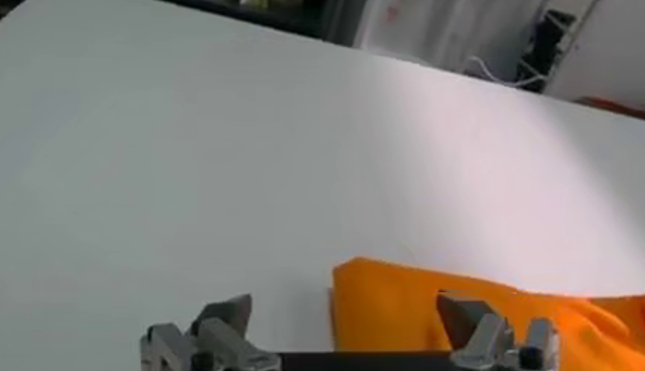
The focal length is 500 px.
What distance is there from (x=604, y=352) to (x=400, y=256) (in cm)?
12.7

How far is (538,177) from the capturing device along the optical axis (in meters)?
0.47

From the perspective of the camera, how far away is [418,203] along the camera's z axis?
0.38 m

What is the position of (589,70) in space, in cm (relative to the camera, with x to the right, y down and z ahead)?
(113.0, -48.6, 208.1)

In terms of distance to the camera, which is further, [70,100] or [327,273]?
[70,100]

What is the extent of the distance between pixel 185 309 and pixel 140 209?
0.254 feet

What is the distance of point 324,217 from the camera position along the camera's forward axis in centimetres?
33.9

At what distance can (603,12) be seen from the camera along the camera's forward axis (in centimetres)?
192.3

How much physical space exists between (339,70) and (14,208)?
34.6cm

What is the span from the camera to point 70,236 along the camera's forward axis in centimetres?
27.0

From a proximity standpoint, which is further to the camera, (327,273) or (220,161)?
(220,161)

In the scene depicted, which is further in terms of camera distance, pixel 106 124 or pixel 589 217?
pixel 589 217

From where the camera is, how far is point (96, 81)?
0.39 meters

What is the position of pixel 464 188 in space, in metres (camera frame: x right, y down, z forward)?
(0.118, 0.003, 0.415)

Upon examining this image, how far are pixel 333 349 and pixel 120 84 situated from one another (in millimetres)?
275

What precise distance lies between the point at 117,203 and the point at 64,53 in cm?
18.8

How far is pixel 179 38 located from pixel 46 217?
0.27 meters

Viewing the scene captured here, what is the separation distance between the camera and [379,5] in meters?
1.49

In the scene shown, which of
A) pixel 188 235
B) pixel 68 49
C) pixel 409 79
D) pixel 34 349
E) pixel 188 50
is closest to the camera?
pixel 34 349

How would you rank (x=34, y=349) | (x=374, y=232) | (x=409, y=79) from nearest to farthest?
(x=34, y=349)
(x=374, y=232)
(x=409, y=79)

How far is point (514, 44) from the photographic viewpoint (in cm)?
196.9

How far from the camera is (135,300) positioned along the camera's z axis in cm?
24.9

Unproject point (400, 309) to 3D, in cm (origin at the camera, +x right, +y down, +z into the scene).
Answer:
(4.5, 7.1, 28.3)
